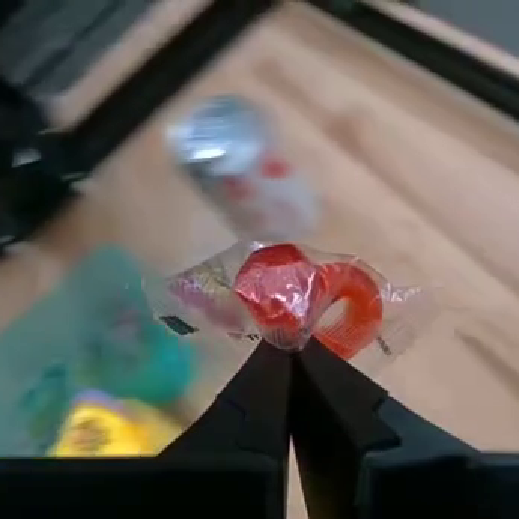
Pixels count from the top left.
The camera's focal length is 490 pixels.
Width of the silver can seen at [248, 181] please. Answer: 2.2in
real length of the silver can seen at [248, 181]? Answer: 4.7in
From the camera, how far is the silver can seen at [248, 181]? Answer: 12.4in
